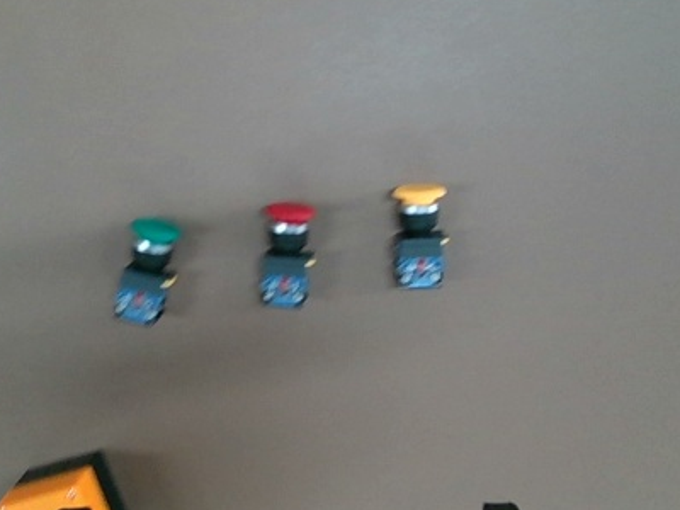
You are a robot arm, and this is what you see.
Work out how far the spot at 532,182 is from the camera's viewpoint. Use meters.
0.530 meters
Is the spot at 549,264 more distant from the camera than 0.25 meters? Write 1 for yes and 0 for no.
1
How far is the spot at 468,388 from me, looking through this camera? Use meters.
0.562 meters
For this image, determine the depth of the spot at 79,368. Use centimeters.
54.8 centimeters
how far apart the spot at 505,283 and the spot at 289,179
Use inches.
7.7 inches
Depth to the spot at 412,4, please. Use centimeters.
49.9 centimeters
